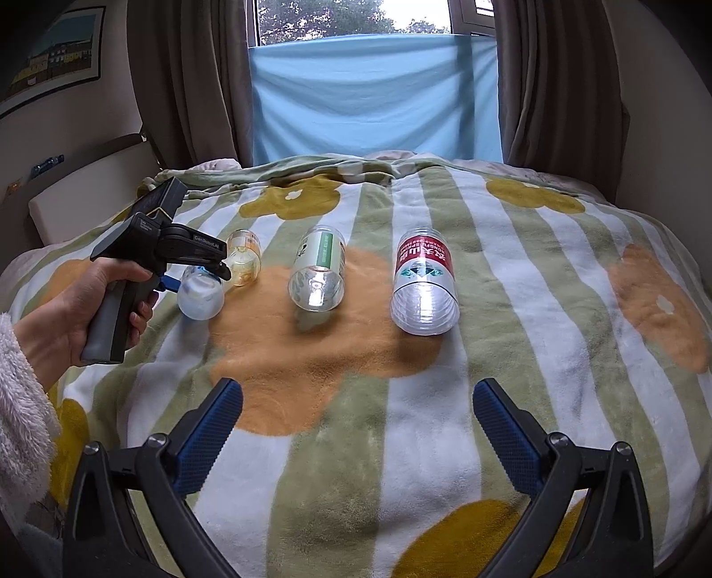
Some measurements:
The spot at pixel x=203, y=261 or the spot at pixel x=445, y=315: which one is farther away from the camera? Reply in plain English.
Answer:
The farther one is the spot at pixel x=203, y=261.
The spot at pixel x=338, y=218 or the spot at pixel x=286, y=119: which one is farther away from the camera? Reply in plain English.
Answer:
The farther one is the spot at pixel x=286, y=119.
The spot at pixel x=283, y=285 or the spot at pixel x=363, y=171: which one is farther away from the camera? Reply in plain English.
Answer:
The farther one is the spot at pixel x=363, y=171.
Guess how far the spot at pixel x=569, y=254 is from the lens. Reply in plain English.
Answer:
0.325 meters.
What's the straight distance from the spot at pixel x=363, y=171 over to the spot at pixel x=203, y=261? Reply in plain English.
Answer:
approx 0.472 meters
If you stretched a string from the spot at pixel x=338, y=218 straight to the spot at pixel x=286, y=119, how long would it be? Reply in plain English.
Answer:
It comes to 0.813 meters.
